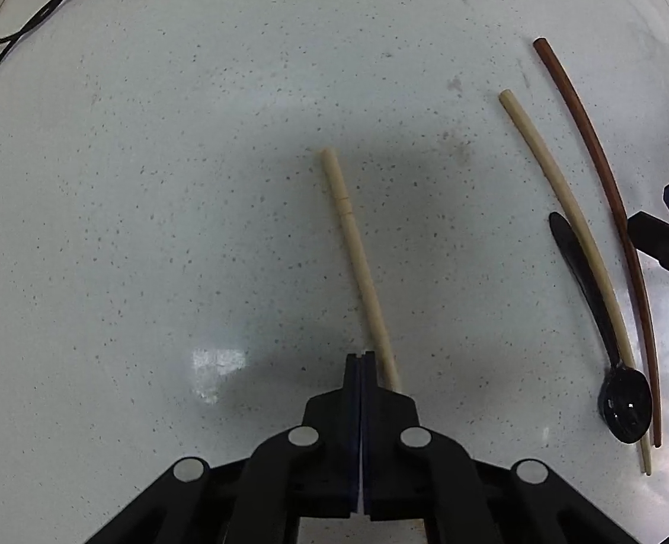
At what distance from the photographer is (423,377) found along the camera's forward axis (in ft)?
0.45

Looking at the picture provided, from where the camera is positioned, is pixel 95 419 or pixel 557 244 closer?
pixel 95 419

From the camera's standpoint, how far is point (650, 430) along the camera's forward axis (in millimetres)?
145

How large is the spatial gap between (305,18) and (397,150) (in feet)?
0.26

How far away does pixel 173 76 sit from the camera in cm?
13.4

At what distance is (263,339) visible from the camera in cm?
13.3

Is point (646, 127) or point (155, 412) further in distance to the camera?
point (646, 127)

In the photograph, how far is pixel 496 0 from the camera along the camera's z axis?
5.88 inches

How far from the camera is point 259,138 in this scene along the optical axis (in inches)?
5.38

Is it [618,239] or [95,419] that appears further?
[618,239]

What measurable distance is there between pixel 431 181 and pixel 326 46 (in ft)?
0.25

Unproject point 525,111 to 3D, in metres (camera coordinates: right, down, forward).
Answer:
(0.091, -0.079, 0.147)

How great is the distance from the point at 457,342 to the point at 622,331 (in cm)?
9.8

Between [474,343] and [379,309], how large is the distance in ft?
0.14

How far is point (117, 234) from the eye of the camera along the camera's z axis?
0.13 meters

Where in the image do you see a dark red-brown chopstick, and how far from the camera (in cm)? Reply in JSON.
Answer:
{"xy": [612, 194], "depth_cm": 14.6}

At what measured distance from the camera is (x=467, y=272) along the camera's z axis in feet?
0.46

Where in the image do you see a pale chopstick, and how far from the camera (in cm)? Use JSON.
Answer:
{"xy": [357, 261], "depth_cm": 13.7}

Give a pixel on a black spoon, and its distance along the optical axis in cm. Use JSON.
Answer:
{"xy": [602, 332], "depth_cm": 14.1}

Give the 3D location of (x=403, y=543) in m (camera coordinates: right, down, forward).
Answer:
(0.029, 0.126, 0.132)
